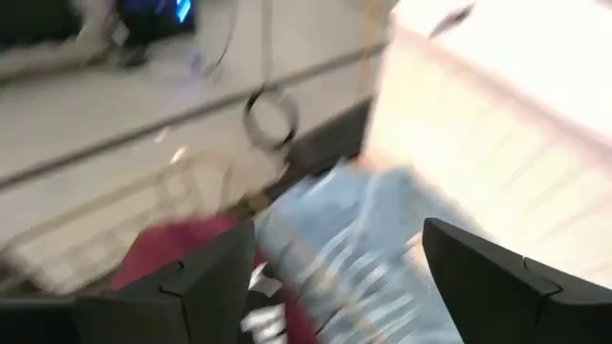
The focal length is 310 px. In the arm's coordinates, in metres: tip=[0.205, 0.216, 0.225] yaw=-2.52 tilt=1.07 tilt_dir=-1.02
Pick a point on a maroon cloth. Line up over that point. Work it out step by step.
Maroon cloth: pixel (164, 242)
Spot straight below the gripper: (298, 337)
Gap right in the picture ≈ -0.100 m
Gap up in the picture ≈ 0.052 m
Picture right, in the arm's axes = (cos(yaw), sin(yaw)) = (cos(-2.52), sin(-2.52)) = (-0.813, -0.582)
Picture up, in the arm's axes = (-sin(yaw), cos(yaw)) = (0.582, -0.813)
Move = gap right × picture right + gap up × picture up = -0.100 × (-0.813, -0.582) + 0.052 × (0.582, -0.813) = (0.112, 0.016) m
Target = tip + move = (0.205, 0.216) + (0.112, 0.016) = (0.317, 0.232) m
Length of the move = √(0.112² + 0.016²) = 0.113 m
Lined up already (within 0.02 m)? 0.113 ≥ 0.02, so no
